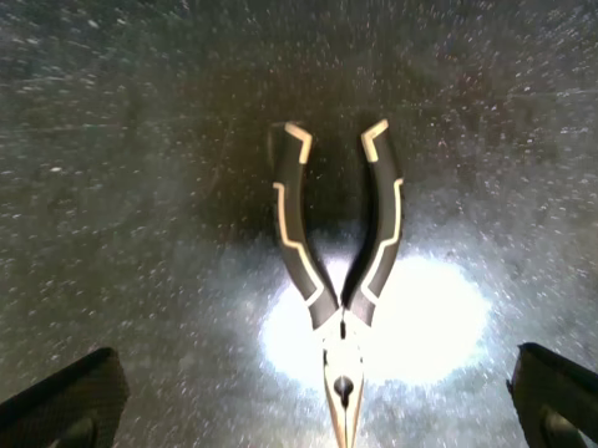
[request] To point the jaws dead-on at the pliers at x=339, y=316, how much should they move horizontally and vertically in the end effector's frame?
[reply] 1.0 cm right, 5.3 cm down.
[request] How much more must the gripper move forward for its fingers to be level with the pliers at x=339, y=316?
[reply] Approximately 8.6 cm.
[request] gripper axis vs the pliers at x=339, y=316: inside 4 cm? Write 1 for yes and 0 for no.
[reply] 0
